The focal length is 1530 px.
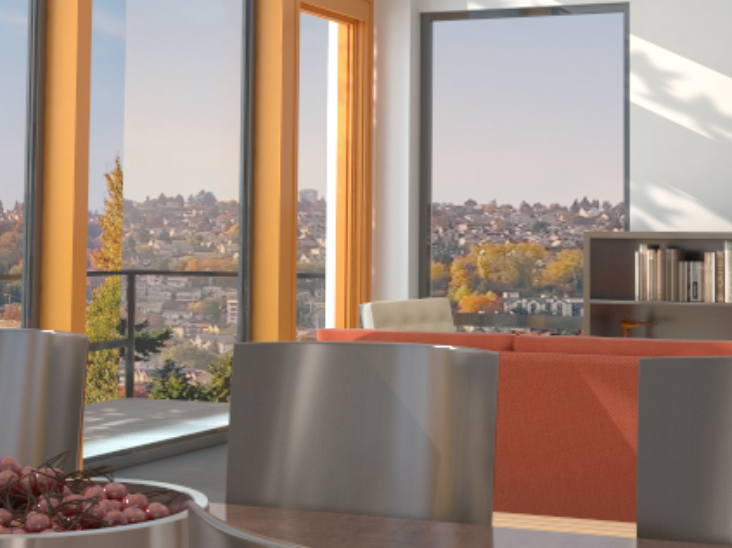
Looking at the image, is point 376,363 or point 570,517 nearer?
point 376,363

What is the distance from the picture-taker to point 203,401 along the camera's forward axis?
8.34 m

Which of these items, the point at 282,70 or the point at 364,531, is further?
the point at 282,70

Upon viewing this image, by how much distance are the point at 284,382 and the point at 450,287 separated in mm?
7266

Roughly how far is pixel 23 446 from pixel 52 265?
4.12 m

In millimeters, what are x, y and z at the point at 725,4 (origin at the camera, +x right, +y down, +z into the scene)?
(2157, -1613, 9012)

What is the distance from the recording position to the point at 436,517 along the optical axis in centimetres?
253

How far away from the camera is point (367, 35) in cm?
970

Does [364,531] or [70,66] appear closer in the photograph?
[364,531]

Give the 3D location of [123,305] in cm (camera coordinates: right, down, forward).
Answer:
(-118, 15, 763)

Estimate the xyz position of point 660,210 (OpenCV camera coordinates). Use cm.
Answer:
(178, -39, 921)

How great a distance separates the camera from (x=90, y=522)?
191 centimetres

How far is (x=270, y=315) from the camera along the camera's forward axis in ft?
28.5

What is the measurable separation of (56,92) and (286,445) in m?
4.60

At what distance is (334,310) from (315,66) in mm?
1518

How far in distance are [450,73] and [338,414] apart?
24.2ft

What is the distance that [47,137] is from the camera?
6.94 m

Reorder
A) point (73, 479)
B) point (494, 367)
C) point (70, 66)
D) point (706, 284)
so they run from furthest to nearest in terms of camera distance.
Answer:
point (706, 284) > point (70, 66) > point (494, 367) > point (73, 479)

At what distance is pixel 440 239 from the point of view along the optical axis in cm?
989

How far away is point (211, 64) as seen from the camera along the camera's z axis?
8.33 m

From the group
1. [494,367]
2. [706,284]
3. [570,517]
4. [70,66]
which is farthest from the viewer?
[706,284]

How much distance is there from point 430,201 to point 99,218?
9.93ft

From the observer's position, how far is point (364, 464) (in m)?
2.62
